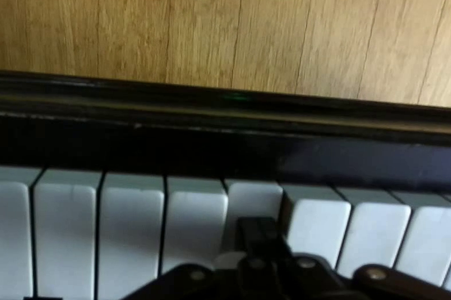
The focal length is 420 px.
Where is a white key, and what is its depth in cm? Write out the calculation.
Position in the image: (65, 191)
Edges: (35, 249), (95, 252)
Size in the image = sqrt((95 - 35)**2 + (252 - 249)**2) = 60 px
Physical size ~ 2.2 cm
Depth = focal length * physical size / size in the image = 420 * 2.2 / 60 = 15.4 cm
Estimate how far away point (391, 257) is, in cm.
16.8
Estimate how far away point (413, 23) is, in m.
0.85
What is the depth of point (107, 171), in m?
0.17
